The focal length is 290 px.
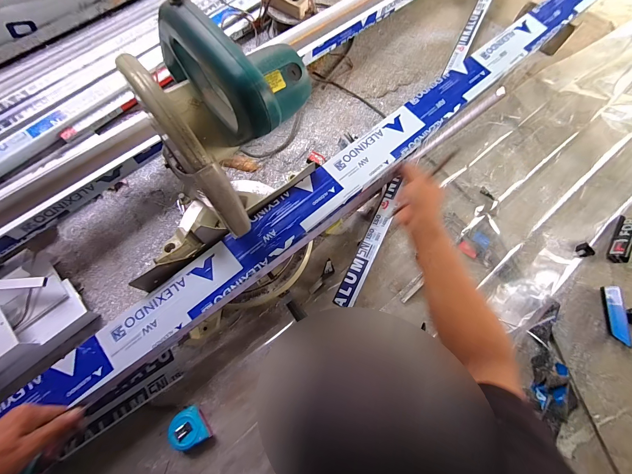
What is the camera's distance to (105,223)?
73.2 centimetres

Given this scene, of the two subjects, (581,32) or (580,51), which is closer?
(580,51)

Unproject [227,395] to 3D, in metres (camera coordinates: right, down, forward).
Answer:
(-0.187, 0.337, 0.607)

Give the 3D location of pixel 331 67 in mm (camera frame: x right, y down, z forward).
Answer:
(52, -550, 934)

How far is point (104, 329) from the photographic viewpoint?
544 millimetres

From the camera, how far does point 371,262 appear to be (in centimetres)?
67.5

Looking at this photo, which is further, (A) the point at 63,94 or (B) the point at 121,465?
(A) the point at 63,94

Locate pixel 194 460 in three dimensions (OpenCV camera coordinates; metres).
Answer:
(-0.239, 0.440, 0.563)

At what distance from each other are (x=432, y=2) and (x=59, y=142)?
133.1 centimetres

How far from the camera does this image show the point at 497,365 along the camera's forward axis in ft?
1.181

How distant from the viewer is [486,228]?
76.4 centimetres

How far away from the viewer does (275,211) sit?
0.635 meters

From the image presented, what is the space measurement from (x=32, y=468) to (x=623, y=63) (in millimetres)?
2106

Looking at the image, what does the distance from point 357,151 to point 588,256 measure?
0.666 m

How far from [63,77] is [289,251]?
868 mm

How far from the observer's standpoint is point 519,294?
697 mm

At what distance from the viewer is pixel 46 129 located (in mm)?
754

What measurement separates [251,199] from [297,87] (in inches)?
12.20

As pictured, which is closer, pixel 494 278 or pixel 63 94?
pixel 494 278

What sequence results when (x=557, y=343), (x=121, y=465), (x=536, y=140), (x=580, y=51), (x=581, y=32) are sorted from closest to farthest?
(x=121, y=465)
(x=557, y=343)
(x=536, y=140)
(x=580, y=51)
(x=581, y=32)

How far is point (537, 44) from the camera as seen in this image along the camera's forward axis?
34.37 inches

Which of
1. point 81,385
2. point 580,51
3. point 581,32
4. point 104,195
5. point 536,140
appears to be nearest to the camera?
point 81,385

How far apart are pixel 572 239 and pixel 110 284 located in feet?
3.844
